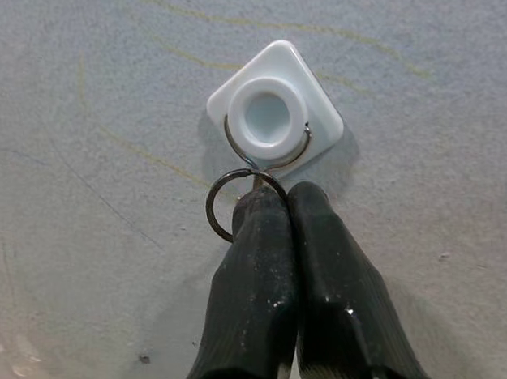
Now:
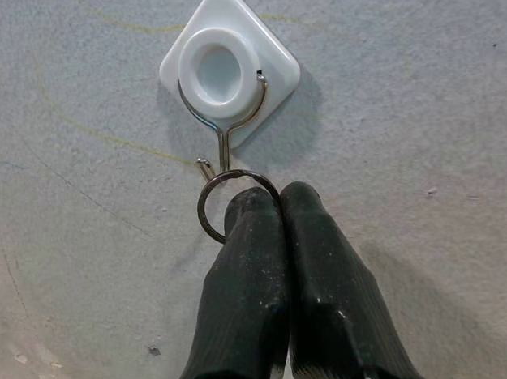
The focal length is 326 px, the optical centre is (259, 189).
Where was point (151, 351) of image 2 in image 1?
[141, 358]
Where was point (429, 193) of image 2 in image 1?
[442, 256]
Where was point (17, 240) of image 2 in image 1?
[20, 231]
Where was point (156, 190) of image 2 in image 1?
[180, 209]
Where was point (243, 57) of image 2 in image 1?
[295, 110]
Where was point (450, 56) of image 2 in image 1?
[482, 143]
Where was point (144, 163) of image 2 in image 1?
[172, 182]
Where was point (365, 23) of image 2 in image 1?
[411, 99]
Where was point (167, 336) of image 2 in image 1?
[161, 347]
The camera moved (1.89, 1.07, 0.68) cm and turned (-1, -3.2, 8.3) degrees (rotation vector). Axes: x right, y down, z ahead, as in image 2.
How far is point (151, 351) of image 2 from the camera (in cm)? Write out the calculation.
Same point in image 1: (141, 358)
Lens distortion: small
With the camera's turn undone = (141, 358) rotated by (1, 3.2, -8.3) degrees = (186, 362)
Parallax in x = 186 − 151 = 35 px
Pixels from centre = 186 − 259 = -73 px
Depth = (focal length × move right − pixels from centre × move ahead) ÷ parallax = (326 × 1.89 − (-73) × 0.68) ÷ 35 = (616.14 − (-49.64)) ÷ 35 = 665.78 ÷ 35 = 19.0 cm
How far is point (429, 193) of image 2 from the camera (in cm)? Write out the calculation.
Same point in image 1: (442, 256)
Lens distortion: small
With the camera's turn undone = (442, 256) rotated by (1, 3.2, -8.3) degrees = (474, 223)
Parallax in x = 474 − 429 = 45 px
Pixels from centre = 474 − 259 = 215 px
Depth = (focal length × move right − pixels from centre × move ahead) ÷ parallax = (326 × 1.89 − 215 × 0.68) ÷ 45 = (616.14 − 146.2) ÷ 45 = 469.94 ÷ 45 = 10.4 cm
